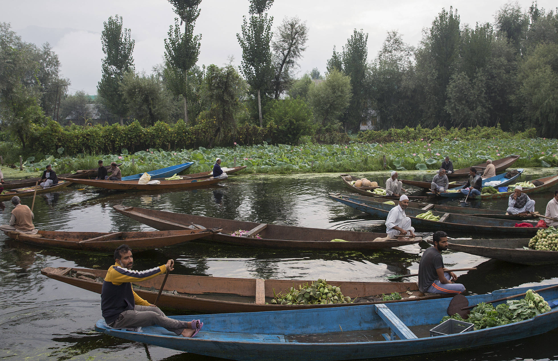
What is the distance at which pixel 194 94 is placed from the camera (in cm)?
3324

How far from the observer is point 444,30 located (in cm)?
4008

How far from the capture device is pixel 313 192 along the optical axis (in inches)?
603

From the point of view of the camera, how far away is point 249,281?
5.72 meters

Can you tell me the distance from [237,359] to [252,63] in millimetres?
29797

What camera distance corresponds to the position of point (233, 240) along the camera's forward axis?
27.1 feet

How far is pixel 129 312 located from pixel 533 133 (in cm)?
3840

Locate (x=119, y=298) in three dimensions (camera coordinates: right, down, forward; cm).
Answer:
(-179, 132, 444)

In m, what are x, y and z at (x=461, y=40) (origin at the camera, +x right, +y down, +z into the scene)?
(18.76, -14.43, 40.06)

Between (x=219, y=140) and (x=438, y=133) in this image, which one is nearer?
(x=219, y=140)

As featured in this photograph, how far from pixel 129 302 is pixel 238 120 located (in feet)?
92.0

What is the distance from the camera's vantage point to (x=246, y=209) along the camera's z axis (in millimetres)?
12553

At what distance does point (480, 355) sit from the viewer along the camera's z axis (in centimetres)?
448

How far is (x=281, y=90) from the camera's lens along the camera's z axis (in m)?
36.3

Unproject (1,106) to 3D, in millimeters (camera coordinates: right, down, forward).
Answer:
(-17062, -4556, 24922)

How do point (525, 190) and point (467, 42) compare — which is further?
point (467, 42)

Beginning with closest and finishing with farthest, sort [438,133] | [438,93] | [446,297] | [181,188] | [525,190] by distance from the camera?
1. [446,297]
2. [525,190]
3. [181,188]
4. [438,133]
5. [438,93]

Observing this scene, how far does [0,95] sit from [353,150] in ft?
81.1

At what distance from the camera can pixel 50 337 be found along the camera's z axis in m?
5.27

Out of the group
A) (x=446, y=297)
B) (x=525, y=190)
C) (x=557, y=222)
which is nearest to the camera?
(x=446, y=297)

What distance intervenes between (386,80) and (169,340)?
4639 centimetres

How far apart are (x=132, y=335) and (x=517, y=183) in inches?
602

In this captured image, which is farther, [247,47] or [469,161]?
[247,47]
